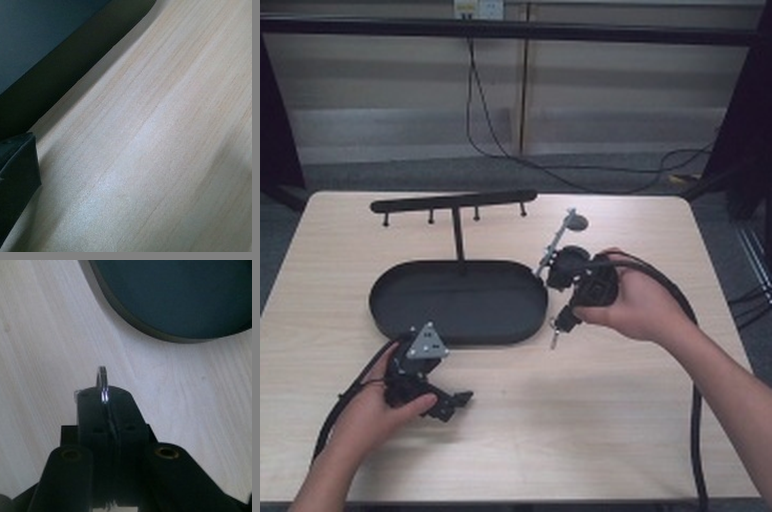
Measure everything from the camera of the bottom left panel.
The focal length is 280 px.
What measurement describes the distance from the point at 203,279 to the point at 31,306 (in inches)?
5.38

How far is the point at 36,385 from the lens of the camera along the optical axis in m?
0.216

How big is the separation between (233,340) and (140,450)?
0.598 feet

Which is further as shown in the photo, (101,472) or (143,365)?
(143,365)

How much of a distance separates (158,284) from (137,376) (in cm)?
7.3

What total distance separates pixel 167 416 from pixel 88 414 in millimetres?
146

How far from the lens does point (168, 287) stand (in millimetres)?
227

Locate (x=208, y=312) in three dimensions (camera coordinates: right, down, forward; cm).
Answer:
(6.2, -5.7, 23.2)

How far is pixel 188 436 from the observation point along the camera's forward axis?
0.763 feet

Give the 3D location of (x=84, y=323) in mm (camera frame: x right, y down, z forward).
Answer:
(-34, -50, 220)

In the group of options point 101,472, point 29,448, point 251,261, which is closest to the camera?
point 101,472

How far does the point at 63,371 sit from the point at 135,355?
5.9 cm

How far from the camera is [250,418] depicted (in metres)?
0.240

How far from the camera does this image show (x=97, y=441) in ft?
0.266

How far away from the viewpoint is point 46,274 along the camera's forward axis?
0.216 metres

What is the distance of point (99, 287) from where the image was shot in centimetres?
22.1

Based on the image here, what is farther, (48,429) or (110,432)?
(48,429)

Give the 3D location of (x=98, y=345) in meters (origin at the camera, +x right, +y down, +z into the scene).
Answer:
(-0.023, -0.032, 0.222)

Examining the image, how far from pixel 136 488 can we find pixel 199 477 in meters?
0.024

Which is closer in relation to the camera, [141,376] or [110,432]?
[110,432]

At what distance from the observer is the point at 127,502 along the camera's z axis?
85mm

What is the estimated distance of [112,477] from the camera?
3.28 inches

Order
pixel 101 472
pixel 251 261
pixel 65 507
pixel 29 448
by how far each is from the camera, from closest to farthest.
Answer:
pixel 65 507 → pixel 101 472 → pixel 29 448 → pixel 251 261
